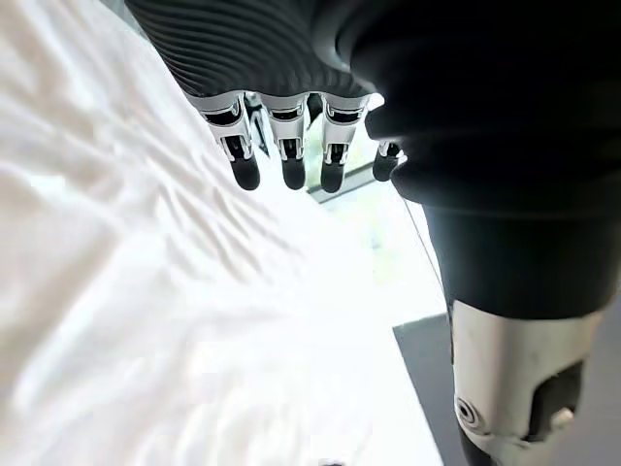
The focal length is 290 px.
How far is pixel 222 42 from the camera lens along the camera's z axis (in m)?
0.075

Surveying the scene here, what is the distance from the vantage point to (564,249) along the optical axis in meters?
0.054

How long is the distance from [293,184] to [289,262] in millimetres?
341

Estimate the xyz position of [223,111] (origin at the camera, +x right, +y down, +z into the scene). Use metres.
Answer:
(-0.038, -0.052, 0.116)

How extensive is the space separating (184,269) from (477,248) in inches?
11.02

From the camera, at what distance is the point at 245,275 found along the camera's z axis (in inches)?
15.04

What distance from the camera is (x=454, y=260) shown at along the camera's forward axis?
0.217ft

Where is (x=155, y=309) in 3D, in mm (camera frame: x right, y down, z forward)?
(-131, 54, 237)

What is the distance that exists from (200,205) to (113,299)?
169 millimetres

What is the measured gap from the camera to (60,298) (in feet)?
0.596

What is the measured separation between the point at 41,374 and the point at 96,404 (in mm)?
36

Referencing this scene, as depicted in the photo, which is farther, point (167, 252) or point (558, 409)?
point (167, 252)

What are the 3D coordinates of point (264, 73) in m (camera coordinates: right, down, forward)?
(-0.015, -0.048, 0.084)

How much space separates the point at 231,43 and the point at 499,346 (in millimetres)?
97

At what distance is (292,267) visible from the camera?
522 mm

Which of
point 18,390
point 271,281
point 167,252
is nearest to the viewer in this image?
point 18,390

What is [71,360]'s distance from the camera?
17.6 centimetres

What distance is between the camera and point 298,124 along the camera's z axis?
15.3 centimetres

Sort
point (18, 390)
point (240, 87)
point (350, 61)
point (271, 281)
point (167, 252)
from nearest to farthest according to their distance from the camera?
point (350, 61), point (240, 87), point (18, 390), point (167, 252), point (271, 281)

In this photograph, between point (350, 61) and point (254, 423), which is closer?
point (350, 61)

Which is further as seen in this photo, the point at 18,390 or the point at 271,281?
the point at 271,281

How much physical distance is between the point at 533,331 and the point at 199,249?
1.030 feet

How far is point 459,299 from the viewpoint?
0.070 metres
